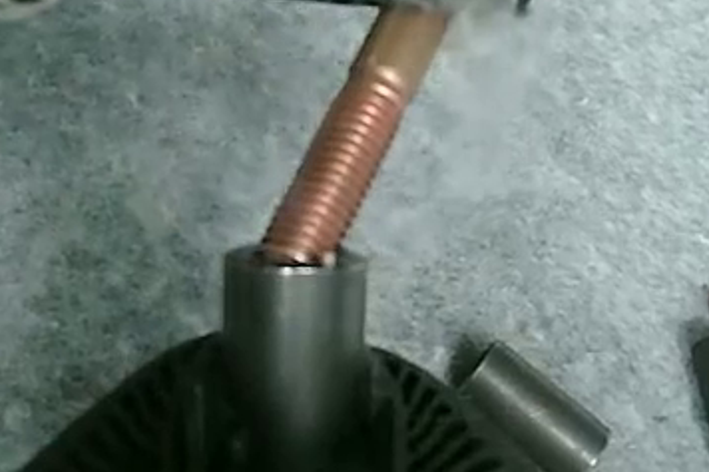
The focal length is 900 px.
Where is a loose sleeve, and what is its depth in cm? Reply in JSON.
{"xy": [534, 411], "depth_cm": 20.1}
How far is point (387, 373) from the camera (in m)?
0.121
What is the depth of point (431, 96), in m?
0.276
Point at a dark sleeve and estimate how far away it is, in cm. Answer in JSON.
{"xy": [297, 305], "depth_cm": 11.2}
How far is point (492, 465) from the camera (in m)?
0.100
